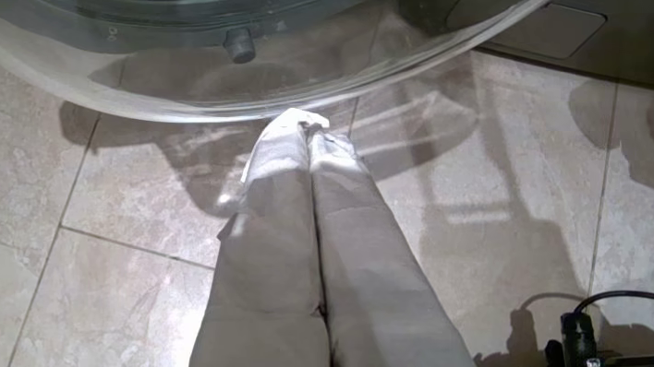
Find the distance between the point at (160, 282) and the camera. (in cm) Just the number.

72.7

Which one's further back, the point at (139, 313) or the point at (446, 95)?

point at (446, 95)

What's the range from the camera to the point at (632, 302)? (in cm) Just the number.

77.8

